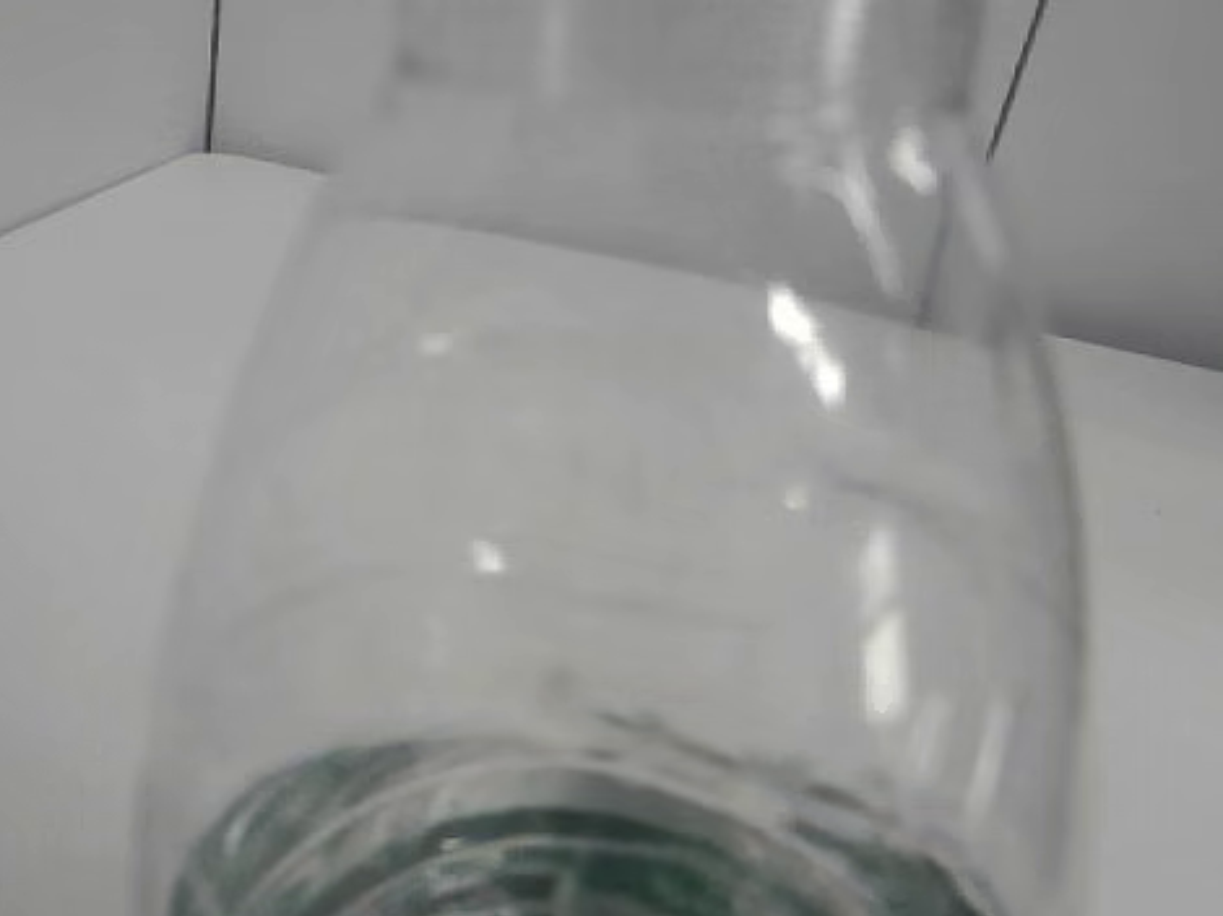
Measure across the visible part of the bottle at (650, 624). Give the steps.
True size ≈ 24.9 cm
Endpoints: (173, 624), (1081, 624)
Size in pixels = 1081 − 173 = 908 px
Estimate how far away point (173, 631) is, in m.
0.293
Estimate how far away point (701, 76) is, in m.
0.625
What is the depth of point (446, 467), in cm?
38.2
